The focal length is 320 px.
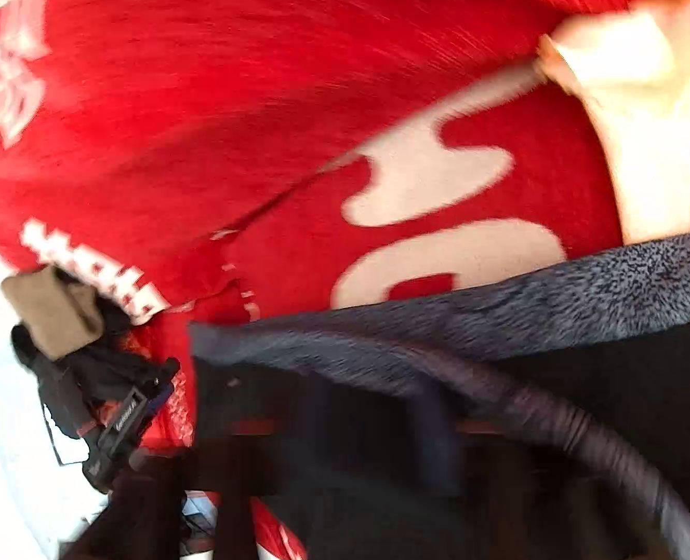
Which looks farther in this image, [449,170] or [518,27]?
[449,170]

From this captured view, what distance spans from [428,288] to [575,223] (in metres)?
0.081

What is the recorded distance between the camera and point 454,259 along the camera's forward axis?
153mm

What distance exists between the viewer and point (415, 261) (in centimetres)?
16.9

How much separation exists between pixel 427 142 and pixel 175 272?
1.252 feet

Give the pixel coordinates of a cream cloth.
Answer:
(685,113)

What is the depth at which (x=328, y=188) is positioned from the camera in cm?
21.5

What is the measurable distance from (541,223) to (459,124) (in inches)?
2.61

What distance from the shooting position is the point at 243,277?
30.8 centimetres

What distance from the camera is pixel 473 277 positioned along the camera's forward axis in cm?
14.6

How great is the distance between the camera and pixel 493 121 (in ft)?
0.431

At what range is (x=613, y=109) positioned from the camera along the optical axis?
0.079m

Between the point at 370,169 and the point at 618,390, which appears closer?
the point at 618,390

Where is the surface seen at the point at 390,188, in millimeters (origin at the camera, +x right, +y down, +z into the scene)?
(26, -53, 180)

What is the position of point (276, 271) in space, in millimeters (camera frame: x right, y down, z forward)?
(-58, -7, 265)

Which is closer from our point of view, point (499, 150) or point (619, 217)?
point (619, 217)

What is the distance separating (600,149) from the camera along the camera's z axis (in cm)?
9.6

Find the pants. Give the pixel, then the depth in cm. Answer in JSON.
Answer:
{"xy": [606, 382], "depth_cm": 8.1}

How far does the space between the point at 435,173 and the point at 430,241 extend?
0.037m
